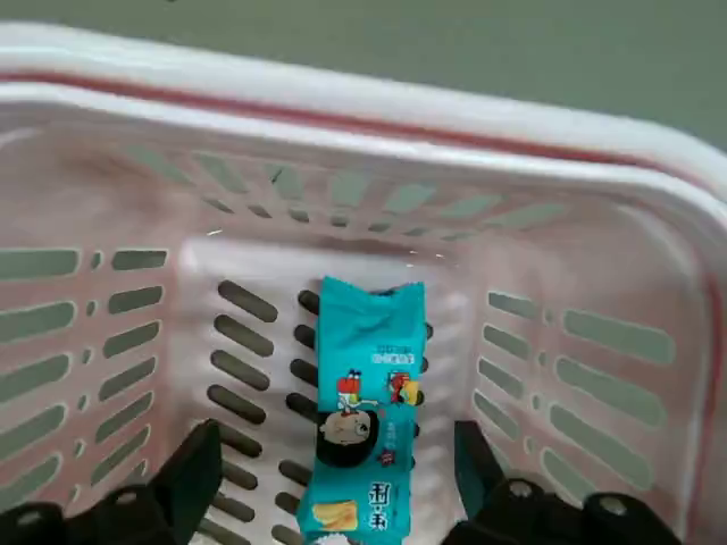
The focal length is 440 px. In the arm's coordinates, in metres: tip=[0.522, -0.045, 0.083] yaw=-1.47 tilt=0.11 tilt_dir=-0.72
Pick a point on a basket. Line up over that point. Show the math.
Basket: pixel (115, 332)
Going straight down, the gripper lands at: (339, 393)
Gap right in the image ≈ -0.086 m
Gap up in the image ≈ 0.032 m
Image right, in the arm's axes = (cos(yaw), sin(yaw)) = (cos(-1.47), sin(-1.47)) = (0.101, -0.995)
Image up, in the arm's axes = (-sin(yaw), cos(yaw)) = (0.995, 0.101)
Move = gap right × image right + gap up × image up = -0.086 × (0.101, -0.995) + 0.032 × (0.995, 0.101) = (0.023, 0.089) m
Goal = tip + move = (0.522, -0.045) + (0.023, 0.089) = (0.545, 0.044) m
Length of the move = √(0.023² + 0.089²) = 0.092 m
Lined up already (within 0.02 m)? 0.092 ≥ 0.02, so no
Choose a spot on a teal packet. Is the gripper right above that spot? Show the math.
Teal packet: pixel (369, 334)
Going straight down, the gripper lands at: (339, 393)
Gap right in the image ≈ 0.014 m
Gap up in the image ≈ 0.025 m
Image right, in the arm's axes = (cos(yaw), sin(yaw)) = (cos(-1.47), sin(-1.47)) = (0.101, -0.995)
Image up, in the arm's axes = (-sin(yaw), cos(yaw)) = (0.995, 0.101)
Move = gap right × image right + gap up × image up = 0.014 × (0.101, -0.995) + 0.025 × (0.995, 0.101) = (0.026, -0.011) m
Goal = tip + move = (0.522, -0.045) + (0.026, -0.011) = (0.548, -0.056) m
Length of the move = √(0.026² + (-0.011)²) = 0.028 m
Lined up (within 0.02 m)? 0.028 ≥ 0.02, so no
